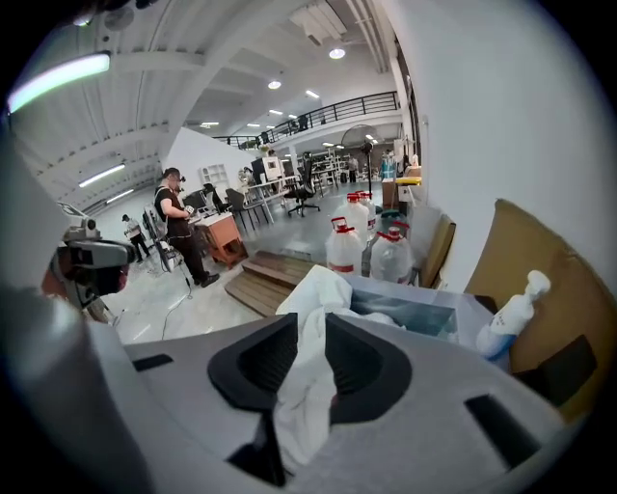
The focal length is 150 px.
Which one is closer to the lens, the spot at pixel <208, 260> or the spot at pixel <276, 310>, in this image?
The spot at pixel <276, 310> is nearer the lens.
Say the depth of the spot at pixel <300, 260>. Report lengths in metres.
Maybe 1.60 m.
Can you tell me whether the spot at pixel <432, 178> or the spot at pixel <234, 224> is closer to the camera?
It looks like the spot at pixel <432, 178> is nearer.
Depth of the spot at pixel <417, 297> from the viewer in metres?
It's about 0.29 m away.
